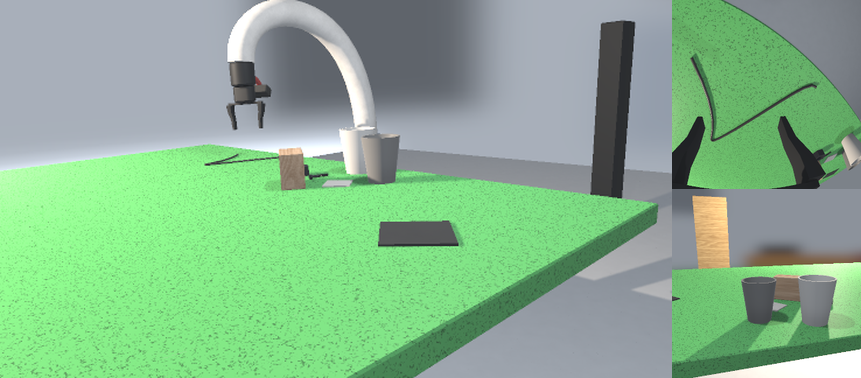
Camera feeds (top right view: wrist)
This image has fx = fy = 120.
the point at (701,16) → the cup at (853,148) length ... 47.8 cm.
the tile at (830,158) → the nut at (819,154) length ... 14.8 cm.
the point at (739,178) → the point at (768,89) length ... 36.4 cm.
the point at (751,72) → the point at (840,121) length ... 27.3 cm.
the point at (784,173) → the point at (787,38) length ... 88.1 cm.
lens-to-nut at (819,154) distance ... 33.3 cm.
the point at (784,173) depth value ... 39.9 cm.
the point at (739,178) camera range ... 36.7 cm.
